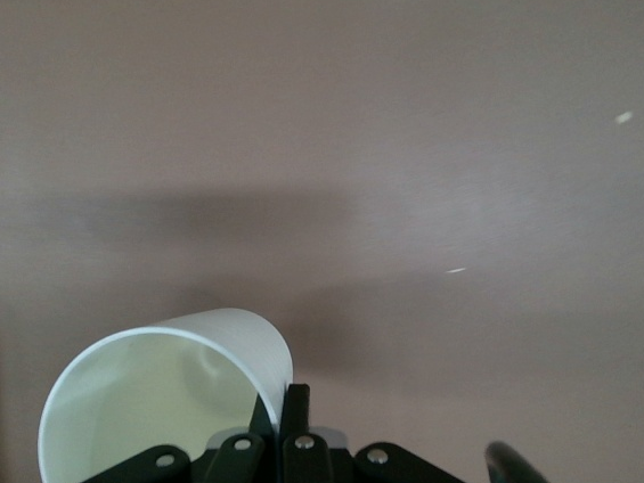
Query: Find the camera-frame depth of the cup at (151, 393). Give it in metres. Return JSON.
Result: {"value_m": 0.177}
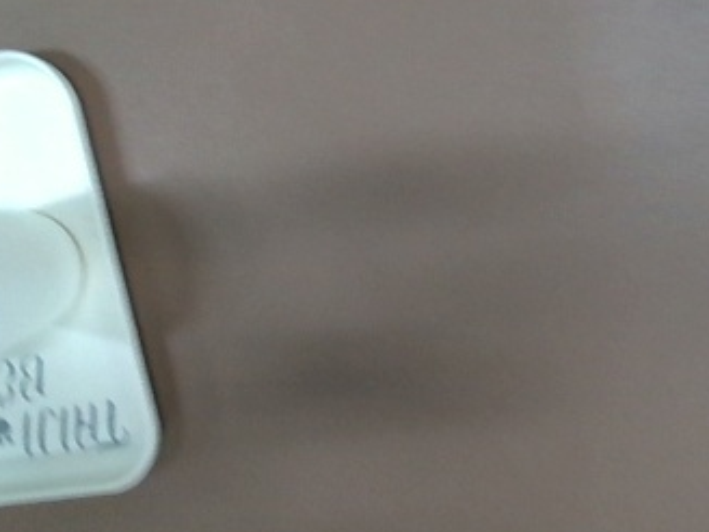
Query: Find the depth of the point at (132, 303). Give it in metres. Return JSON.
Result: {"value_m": 0.428}
